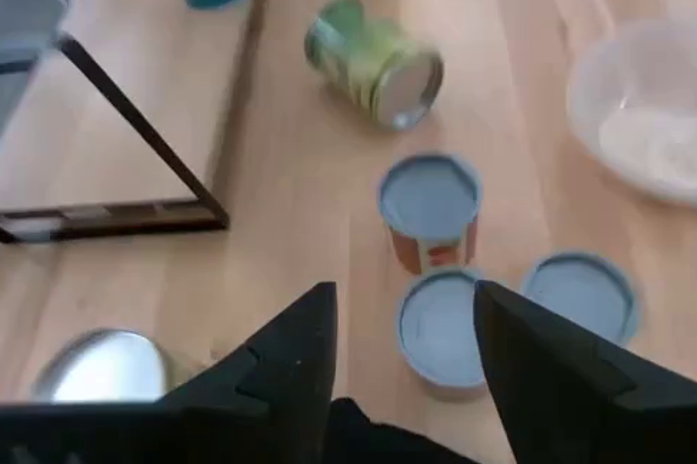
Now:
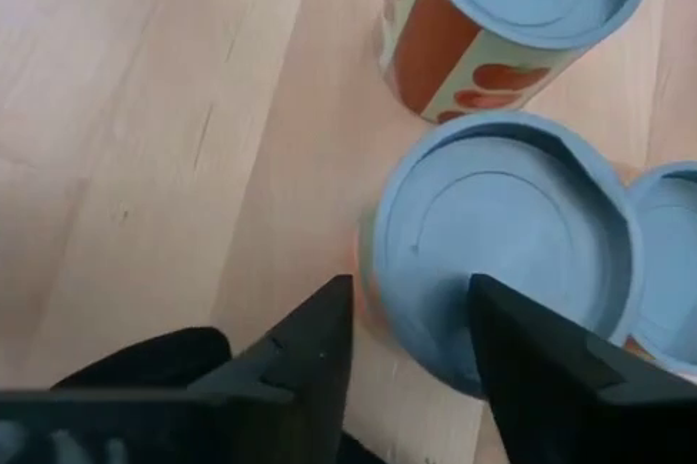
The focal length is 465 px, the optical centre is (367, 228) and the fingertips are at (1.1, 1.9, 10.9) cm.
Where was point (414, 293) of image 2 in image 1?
[426, 358]
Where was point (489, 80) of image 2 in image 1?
[436, 253]
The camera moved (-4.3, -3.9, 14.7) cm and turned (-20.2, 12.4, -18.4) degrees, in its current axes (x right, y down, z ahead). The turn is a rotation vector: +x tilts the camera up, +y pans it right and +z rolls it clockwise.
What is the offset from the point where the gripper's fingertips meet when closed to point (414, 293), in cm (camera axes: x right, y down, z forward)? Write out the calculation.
Same point in image 1: (426, 358)
Lens distortion: small
With the camera's turn undone = (426, 358) rotated by (20.2, -12.4, 18.4) degrees = (309, 188)
Shift in x = 309 - 414 = -105 px
Pixels from centre = 309 - 367 = -58 px
Depth = (focal length * move right - pixels from centre * move ahead) / shift = (465 * (-4.3) - (-58) * 14.7) / (-105) = (-1999.5 - (-852.6)) / (-105) = -1146.9 / (-105) = 10.9 cm
Right of the camera = (x - centre x) * depth / focal length = (414 - 367) * 10.9 / 465 = 1.1 cm
Down from the camera = (y - centre y) * depth / focal length = (293 - 228) * 10.9 / 465 = 1.5 cm
Offset = (right, down, depth) - fingertips = (1.1, 1.5, 10.9) - (1.1, 1.9, 10.9) = (0.0, -0.4, 0.0) cm
Between the fingers? yes
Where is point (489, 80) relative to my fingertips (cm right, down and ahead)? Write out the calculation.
Same point in image 1: (436, 253)
Lens distortion: small
With the camera's turn undone = (436, 253) rotated by (20.2, -12.4, 18.4) degrees = (352, 93)
Shift in x = 352 - 489 = -137 px
Pixels from centre = 352 - 367 = -15 px
Depth = (focal length * move right - pixels from centre * move ahead) / shift = (465 * (-4.3) - (-15) * 14.7) / (-137) = (-1999.5 - (-220.5)) / (-137) = -1779 / (-137) = 13.0 cm
Right of the camera = (x - centre x) * depth / focal length = (489 - 367) * 13.0 / 465 = 3.4 cm
Down from the camera = (y - centre y) * depth / focal length = (80 - 228) * 13.0 / 465 = -4.1 cm
Offset = (right, down, depth) - fingertips = (3.4, -4.1, 13.0) - (1.1, 1.9, 10.9) = (2.3, -6.0, 2.1) cm
Between the fingers? no
